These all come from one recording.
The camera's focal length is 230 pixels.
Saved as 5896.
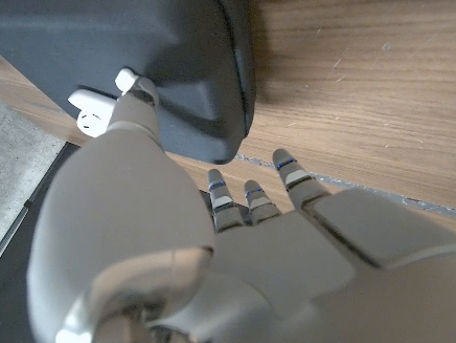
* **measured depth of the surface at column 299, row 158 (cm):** 32.0
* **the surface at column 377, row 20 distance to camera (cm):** 15.5
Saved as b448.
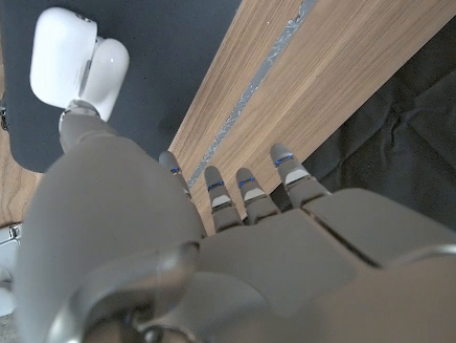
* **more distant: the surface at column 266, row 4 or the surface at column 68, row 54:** surface at column 266, row 4
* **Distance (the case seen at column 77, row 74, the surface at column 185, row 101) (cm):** 9.8
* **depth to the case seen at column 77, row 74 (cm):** 13.6
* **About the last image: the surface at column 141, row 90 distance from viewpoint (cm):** 18.5
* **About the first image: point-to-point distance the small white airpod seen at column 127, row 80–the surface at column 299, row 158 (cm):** 23.8
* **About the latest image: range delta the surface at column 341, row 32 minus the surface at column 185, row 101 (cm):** 12.6
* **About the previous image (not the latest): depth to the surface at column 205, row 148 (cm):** 20.4
